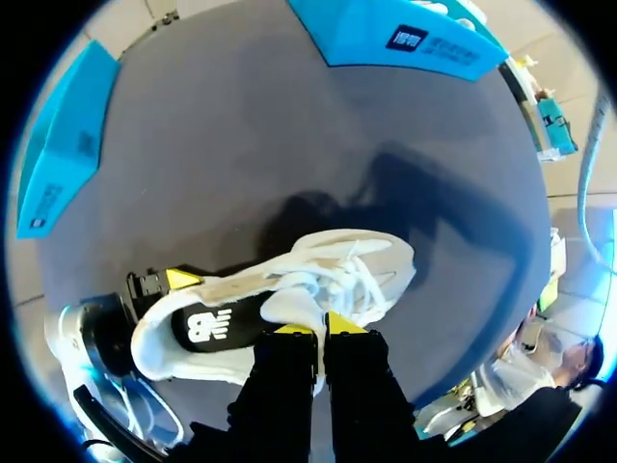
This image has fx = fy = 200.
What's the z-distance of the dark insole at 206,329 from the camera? 16.8 centimetres
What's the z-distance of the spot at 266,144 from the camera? 21.0 centimetres
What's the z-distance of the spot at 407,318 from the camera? 25.1 centimetres
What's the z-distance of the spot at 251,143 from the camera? 20.7 centimetres
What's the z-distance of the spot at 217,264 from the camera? 20.9 centimetres
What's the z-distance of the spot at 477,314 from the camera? 28.0 centimetres
